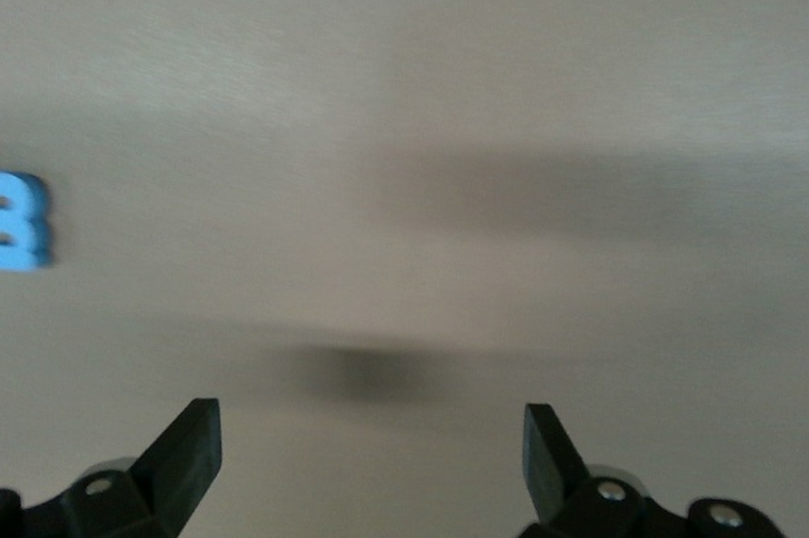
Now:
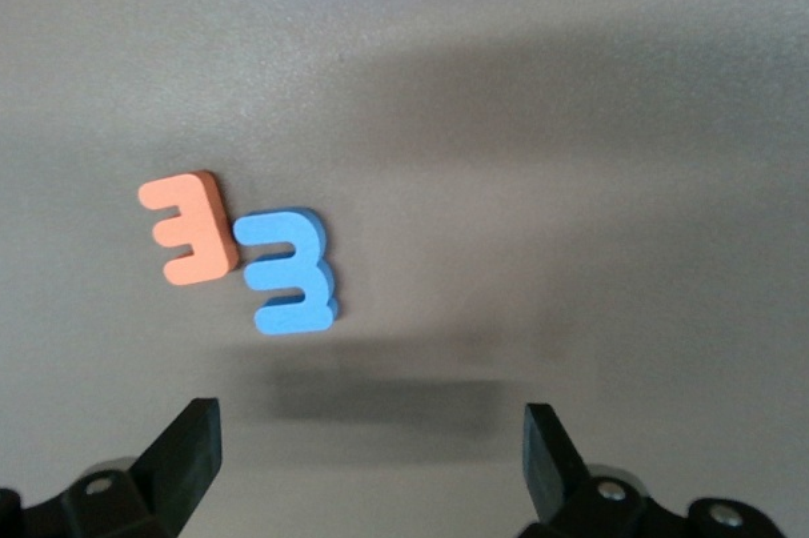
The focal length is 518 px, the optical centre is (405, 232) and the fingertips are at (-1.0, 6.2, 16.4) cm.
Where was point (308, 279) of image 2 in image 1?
[17, 229]
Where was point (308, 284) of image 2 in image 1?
[17, 233]
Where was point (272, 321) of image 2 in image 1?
out of view
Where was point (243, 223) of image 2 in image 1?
out of view
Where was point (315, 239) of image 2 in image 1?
[30, 200]
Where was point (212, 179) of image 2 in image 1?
out of view
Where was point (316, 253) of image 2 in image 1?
[30, 211]
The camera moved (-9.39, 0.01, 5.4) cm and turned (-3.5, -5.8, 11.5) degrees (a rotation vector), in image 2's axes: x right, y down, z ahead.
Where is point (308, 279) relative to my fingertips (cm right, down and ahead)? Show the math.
Same point in image 1: (17, 229)
Lens distortion: small
Without the rotation = (17, 229) rotated by (3.5, 5.8, -11.5) degrees = (97, 266)
Shift in x = 97 - 308 = -211 px
Pixels from centre = 97 - 405 = -308 px
Depth = (focal length × move right - pixels from centre × move ahead) / shift = (518 × (-9.39) - (-308) × 5.4) / (-211) = (-4864.02 - (-1663.2)) / (-211) = -3200.82 / (-211) = 15.2 cm
Right of the camera = (x - centre x) × depth / focal length = (308 - 405) × 15.2 / 518 = -2.8 cm
Down from the camera = (y - centre y) × depth / focal length = (279 - 232) × 15.2 / 518 = 1.4 cm
From the fingertips = (right, down, depth) - fingertips = (-2.8, 1.4, 15.2) - (-1.0, 6.2, 16.4) = (-1.8, -4.8, -1.2) cm
Between the fingers? no
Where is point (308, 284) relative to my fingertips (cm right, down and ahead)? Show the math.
Same point in image 1: (17, 233)
Lens distortion: small
Without the rotation = (17, 233) rotated by (3.5, 5.8, -11.5) degrees = (98, 270)
Shift in x = 98 - 308 = -210 px
Pixels from centre = 98 - 405 = -307 px
Depth = (focal length × move right - pixels from centre × move ahead) / shift = (518 × (-9.39) - (-307) × 5.4) / (-210) = (-4864.02 - (-1657.8)) / (-210) = -3206.22 / (-210) = 15.3 cm
Right of the camera = (x - centre x) × depth / focal length = (308 - 405) × 15.3 / 518 = -2.9 cm
Down from the camera = (y - centre y) × depth / focal length = (284 - 232) × 15.3 / 518 = 1.5 cm
From the fingertips = (right, down, depth) - fingertips = (-2.9, 1.5, 15.3) - (-1.0, 6.2, 16.4) = (-1.9, -4.7, -1.1) cm
Between the fingers? no
